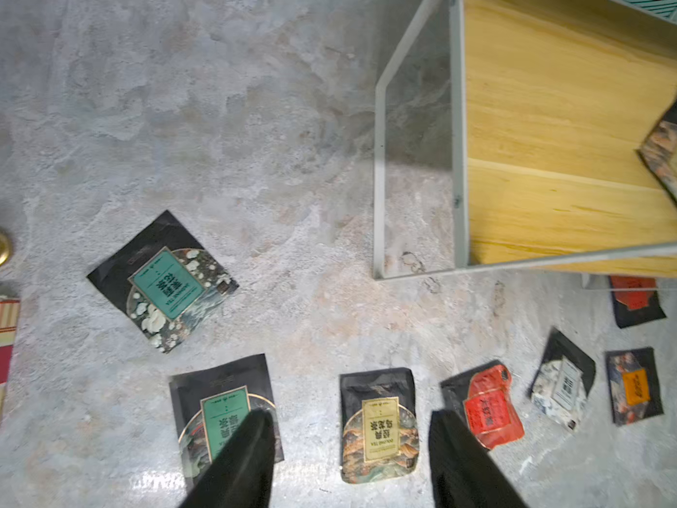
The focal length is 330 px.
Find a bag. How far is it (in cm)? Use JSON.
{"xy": [378, 394], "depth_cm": 32.3}
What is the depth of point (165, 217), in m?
0.292
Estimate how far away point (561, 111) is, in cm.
22.1
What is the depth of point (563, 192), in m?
0.212
